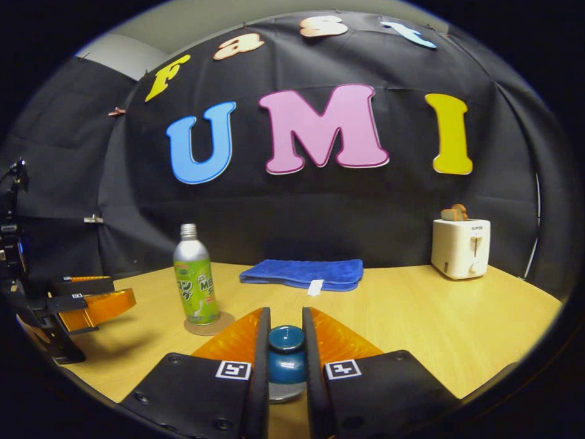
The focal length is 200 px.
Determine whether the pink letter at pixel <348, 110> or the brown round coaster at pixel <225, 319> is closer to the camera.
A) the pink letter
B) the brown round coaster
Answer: B
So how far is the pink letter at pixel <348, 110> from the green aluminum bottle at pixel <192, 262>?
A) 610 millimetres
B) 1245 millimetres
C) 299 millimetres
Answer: A
